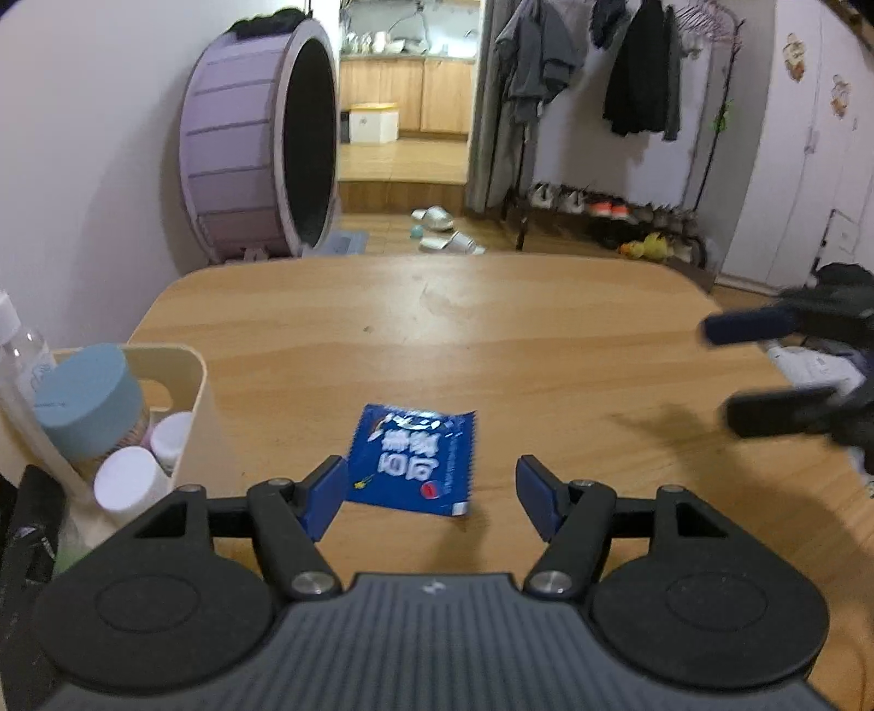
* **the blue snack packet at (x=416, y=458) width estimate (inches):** 2.4
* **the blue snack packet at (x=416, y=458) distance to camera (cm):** 19.8
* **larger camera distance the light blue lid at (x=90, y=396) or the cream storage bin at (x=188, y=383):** cream storage bin
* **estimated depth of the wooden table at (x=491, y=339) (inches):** 11.1
